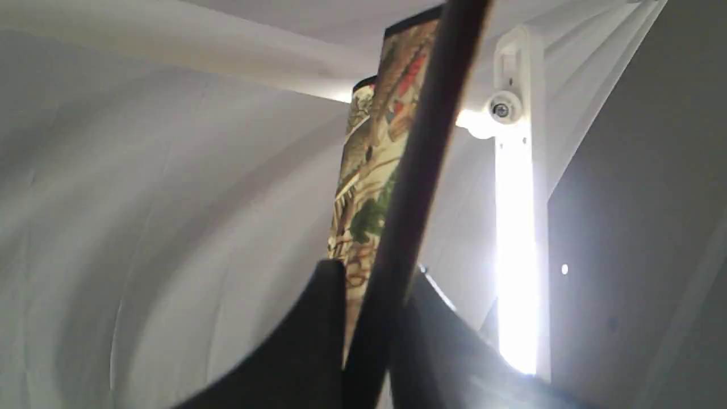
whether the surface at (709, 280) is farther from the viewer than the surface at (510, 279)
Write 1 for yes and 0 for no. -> 1
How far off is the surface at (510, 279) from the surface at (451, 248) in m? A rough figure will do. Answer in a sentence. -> distance from the surface at (451, 248) to the surface at (510, 279) is roughly 1.1 metres
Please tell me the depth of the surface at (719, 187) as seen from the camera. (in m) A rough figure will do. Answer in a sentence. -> The picture puts the surface at (719, 187) at a depth of 2.5 metres.
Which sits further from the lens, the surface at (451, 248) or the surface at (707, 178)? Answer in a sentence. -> Ranking the surface at (707, 178) and the surface at (451, 248) by depth, the farther comes out as the surface at (707, 178).
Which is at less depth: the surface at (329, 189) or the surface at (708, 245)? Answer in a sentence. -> The nearer to the camera, of the surface at (329, 189) and the surface at (708, 245), is the surface at (329, 189).
